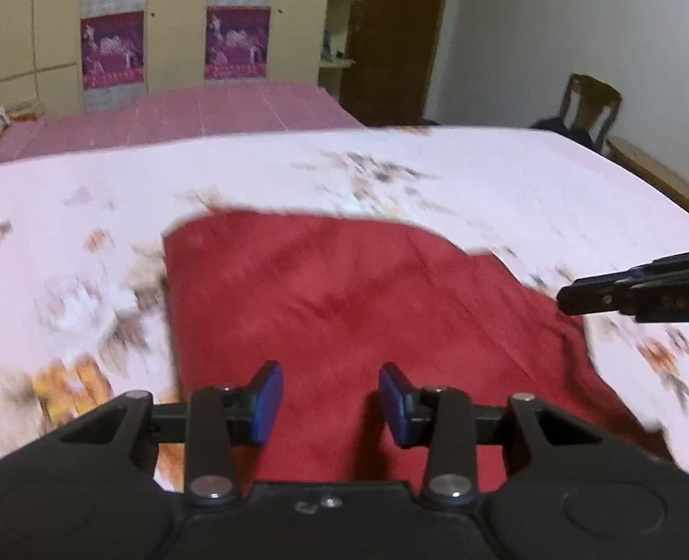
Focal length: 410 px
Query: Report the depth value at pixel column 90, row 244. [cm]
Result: Roughly 33.6 cm.
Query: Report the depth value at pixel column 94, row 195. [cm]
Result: Roughly 40.3 cm.
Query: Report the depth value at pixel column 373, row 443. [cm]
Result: Roughly 14.0 cm.
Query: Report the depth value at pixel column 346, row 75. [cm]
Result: Roughly 285.8 cm.
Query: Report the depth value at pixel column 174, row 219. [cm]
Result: Roughly 38.5 cm.
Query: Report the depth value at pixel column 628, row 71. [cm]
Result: Roughly 161.8 cm.
